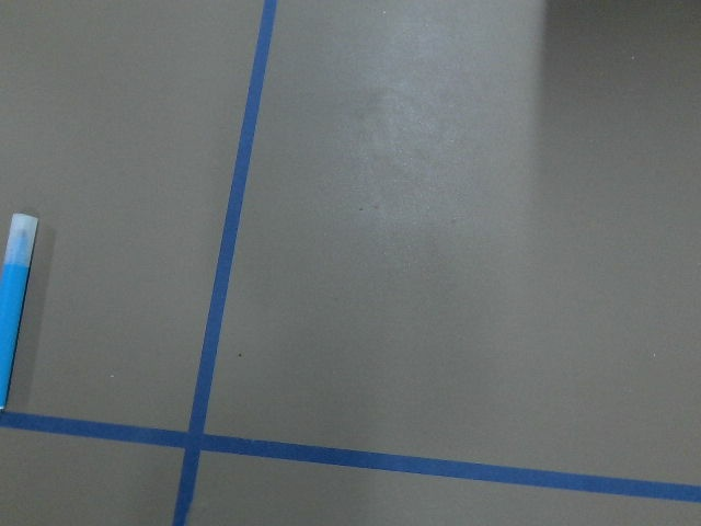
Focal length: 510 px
How far is the blue pen at (14, 307) to the spot at (448, 333), in cm?
=> Approximately 29.1 cm
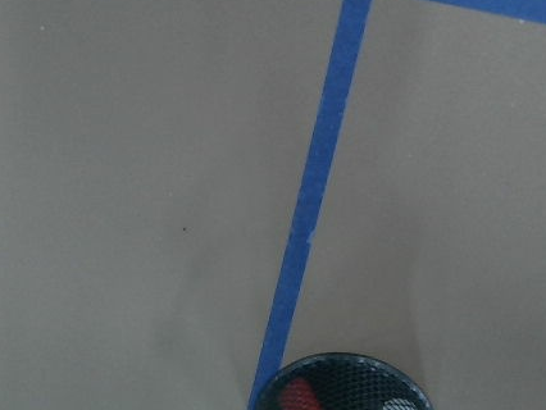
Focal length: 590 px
How far is the cup at (346, 391) to the spot at (92, 85), in cm?
=> Approximately 16.1 cm
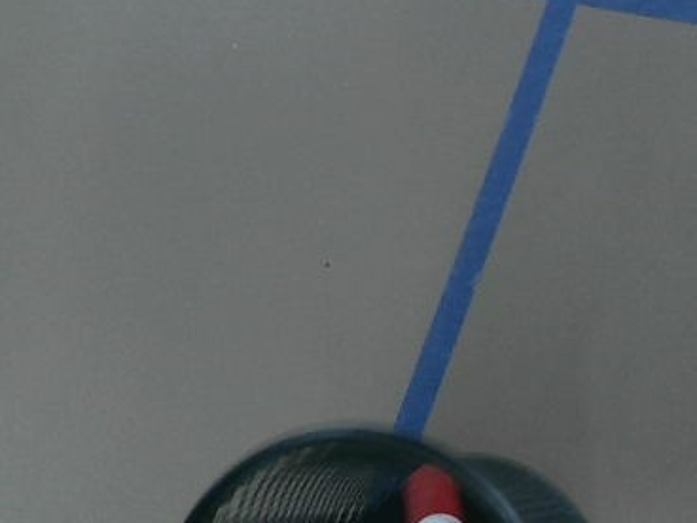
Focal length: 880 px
How far is the spot at (129, 474) to the spot at (529, 65), in cm?
=> Approximately 19.9 cm
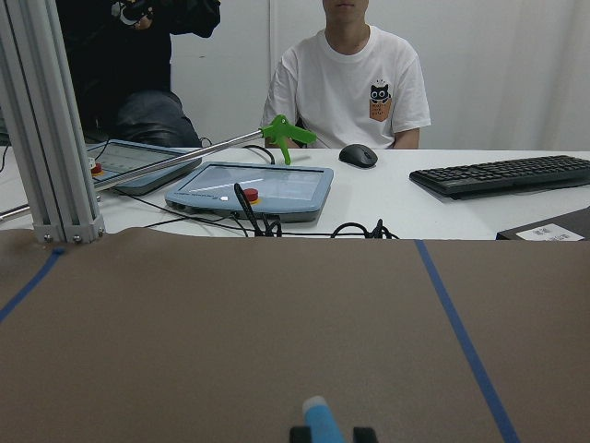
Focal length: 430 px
How far is the spot at (241, 267) to the aluminium post at (45, 120), in cm?
=> Approximately 24.2 cm
